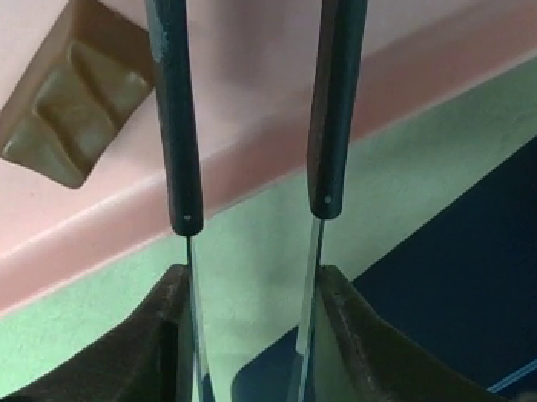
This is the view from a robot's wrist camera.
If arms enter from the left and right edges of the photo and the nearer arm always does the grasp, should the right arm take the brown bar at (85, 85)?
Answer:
No.
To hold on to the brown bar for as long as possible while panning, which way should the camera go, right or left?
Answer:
Left.
